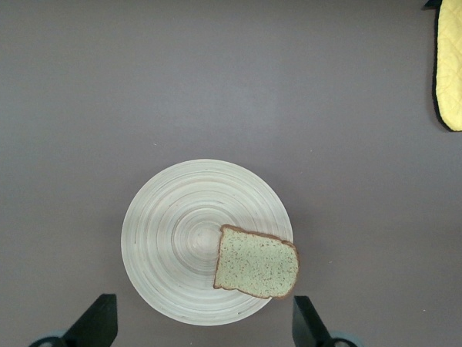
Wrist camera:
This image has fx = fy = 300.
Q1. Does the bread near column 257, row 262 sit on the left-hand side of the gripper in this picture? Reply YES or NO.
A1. NO

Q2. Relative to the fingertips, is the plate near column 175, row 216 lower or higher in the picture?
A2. In the picture, the plate near column 175, row 216 appears higher than the fingertips.

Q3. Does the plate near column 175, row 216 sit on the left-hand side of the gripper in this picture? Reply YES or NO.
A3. YES

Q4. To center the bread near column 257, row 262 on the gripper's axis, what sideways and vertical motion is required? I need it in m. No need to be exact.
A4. Shift 0.07 m right and 0.10 m down.

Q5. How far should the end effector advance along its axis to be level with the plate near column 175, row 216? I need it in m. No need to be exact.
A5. About 0.38 m.

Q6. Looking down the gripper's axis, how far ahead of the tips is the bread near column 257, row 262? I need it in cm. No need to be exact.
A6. I'd say 35 cm.

